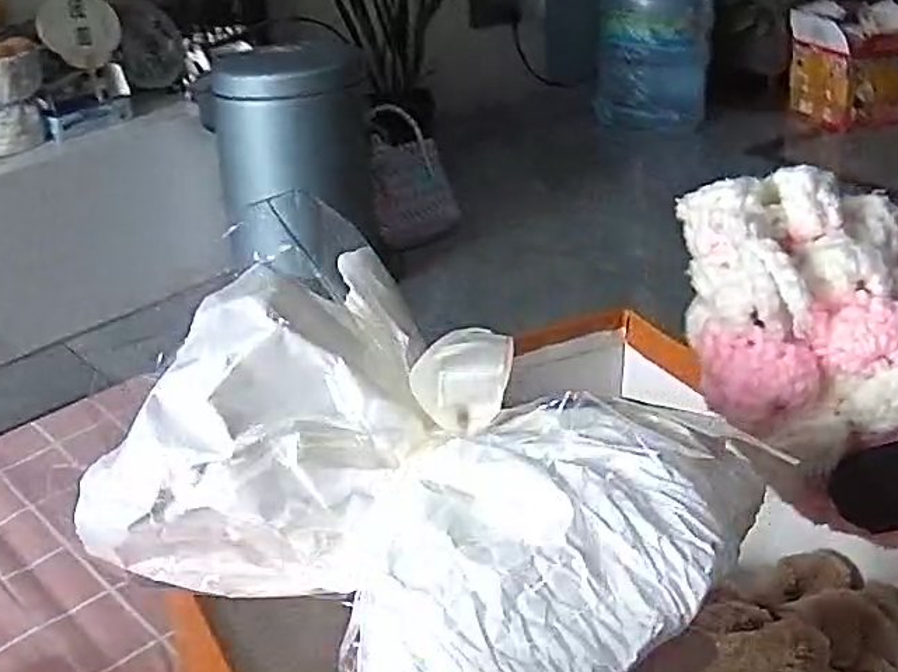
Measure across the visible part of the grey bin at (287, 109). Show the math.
Real size ≈ 22.6 cm
Opposite edges: (222, 164), (369, 145)
Size in pixels = sqrt((369 - 222)^2 + (164 - 145)^2) = 148 px
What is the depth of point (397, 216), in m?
1.747
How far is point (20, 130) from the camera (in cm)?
144.2
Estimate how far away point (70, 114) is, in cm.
150.2
